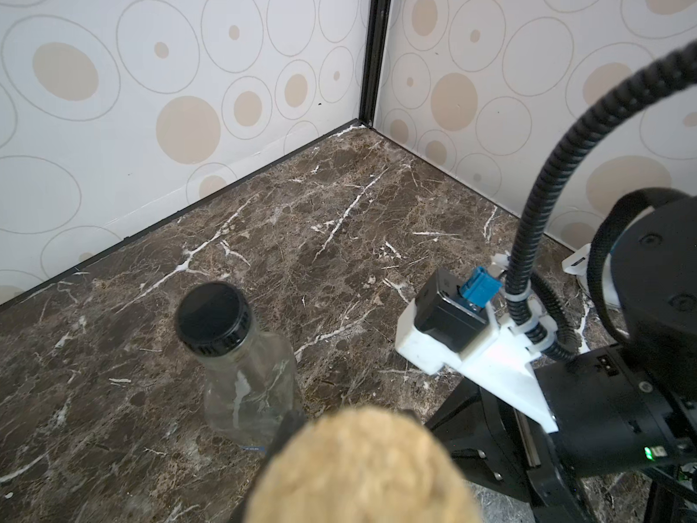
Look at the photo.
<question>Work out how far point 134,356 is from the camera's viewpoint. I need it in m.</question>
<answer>Roughly 0.369 m.</answer>
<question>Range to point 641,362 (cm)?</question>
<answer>It's about 14.7 cm away.</answer>
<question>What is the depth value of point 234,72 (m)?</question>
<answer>I'd say 0.480 m.</answer>
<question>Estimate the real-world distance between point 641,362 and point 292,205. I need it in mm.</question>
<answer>Roughly 483 mm.</answer>
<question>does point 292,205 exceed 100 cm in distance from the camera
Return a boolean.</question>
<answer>False</answer>
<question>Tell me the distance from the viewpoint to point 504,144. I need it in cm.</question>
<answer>58.0 cm or so.</answer>
